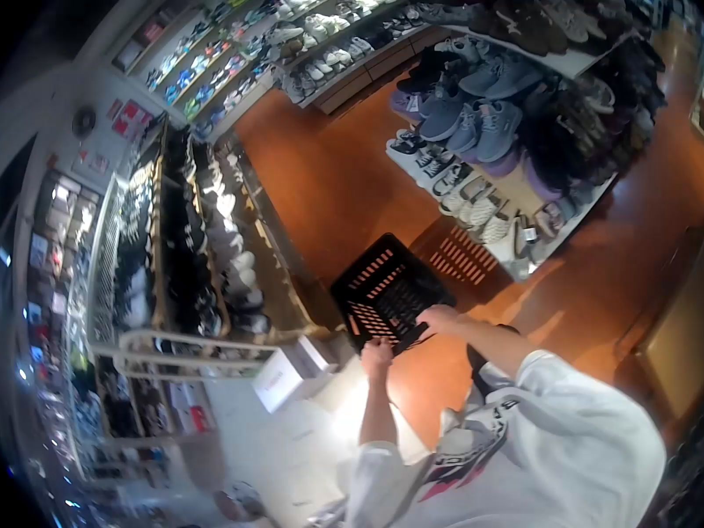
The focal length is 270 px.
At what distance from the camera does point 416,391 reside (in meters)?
1.314

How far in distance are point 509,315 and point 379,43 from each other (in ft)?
6.897

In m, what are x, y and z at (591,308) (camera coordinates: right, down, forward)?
(1.193, 0.228, 0.941)

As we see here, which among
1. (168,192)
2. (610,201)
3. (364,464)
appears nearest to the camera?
(364,464)

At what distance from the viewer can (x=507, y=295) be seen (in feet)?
3.920

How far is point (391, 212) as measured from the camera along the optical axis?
1486mm

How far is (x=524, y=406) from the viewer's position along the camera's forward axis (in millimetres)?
276

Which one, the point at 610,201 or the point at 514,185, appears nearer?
the point at 514,185

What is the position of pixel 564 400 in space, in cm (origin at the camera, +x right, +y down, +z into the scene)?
(24.1, 16.0, 20.8)

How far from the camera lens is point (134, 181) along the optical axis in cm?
112.0

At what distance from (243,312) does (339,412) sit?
0.818 metres

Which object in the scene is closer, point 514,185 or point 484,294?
point 514,185

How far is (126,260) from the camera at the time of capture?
84.9 cm

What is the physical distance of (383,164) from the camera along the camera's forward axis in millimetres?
1604

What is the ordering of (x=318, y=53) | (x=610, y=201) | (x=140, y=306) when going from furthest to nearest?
(x=318, y=53) → (x=610, y=201) → (x=140, y=306)

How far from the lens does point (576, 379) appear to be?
222 mm

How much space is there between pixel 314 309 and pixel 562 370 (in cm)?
142.2

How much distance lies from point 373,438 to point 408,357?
0.907m

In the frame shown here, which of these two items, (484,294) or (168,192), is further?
(168,192)

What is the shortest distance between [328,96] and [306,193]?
83.8 centimetres

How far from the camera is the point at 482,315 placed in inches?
48.56

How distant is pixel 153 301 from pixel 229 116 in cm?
270.2

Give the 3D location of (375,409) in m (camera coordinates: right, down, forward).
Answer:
(0.044, 0.292, 0.486)
